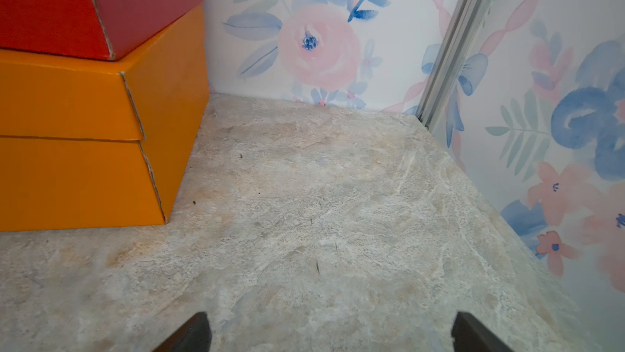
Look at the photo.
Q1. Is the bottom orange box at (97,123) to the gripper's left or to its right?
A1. left

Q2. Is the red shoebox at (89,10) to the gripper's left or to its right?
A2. left

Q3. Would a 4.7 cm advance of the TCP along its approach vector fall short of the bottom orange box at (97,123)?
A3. yes

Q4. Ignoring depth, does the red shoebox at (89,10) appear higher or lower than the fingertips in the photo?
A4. higher

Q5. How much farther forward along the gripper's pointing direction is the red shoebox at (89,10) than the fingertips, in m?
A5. 0.083 m

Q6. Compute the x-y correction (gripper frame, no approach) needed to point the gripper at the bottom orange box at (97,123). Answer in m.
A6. left by 0.144 m; up by 0.051 m

